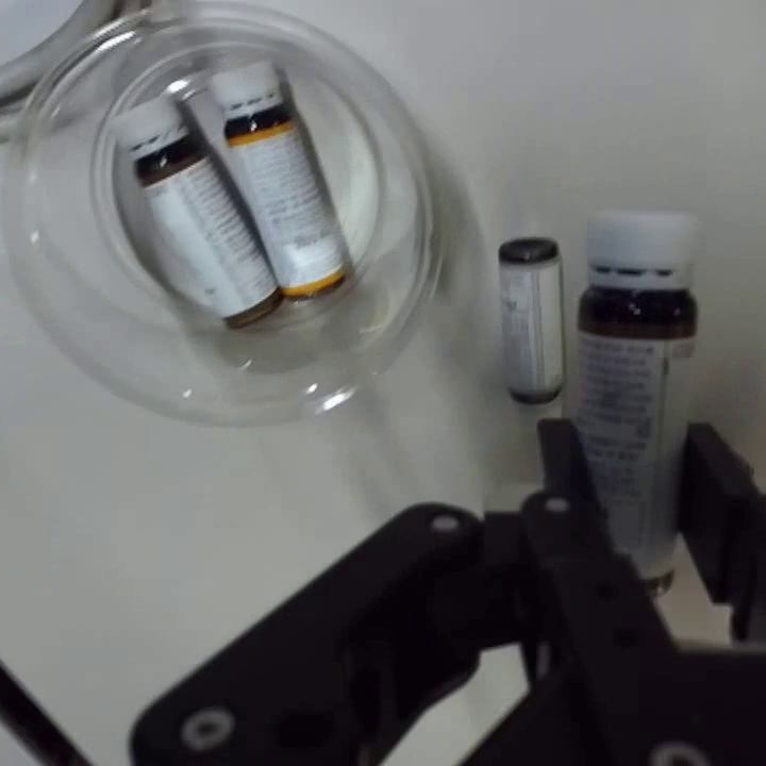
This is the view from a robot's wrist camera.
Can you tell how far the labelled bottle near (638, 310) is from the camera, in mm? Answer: 151
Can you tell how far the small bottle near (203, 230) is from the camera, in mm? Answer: 261
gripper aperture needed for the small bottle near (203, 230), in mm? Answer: 26
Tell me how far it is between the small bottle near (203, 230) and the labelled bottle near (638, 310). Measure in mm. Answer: 170
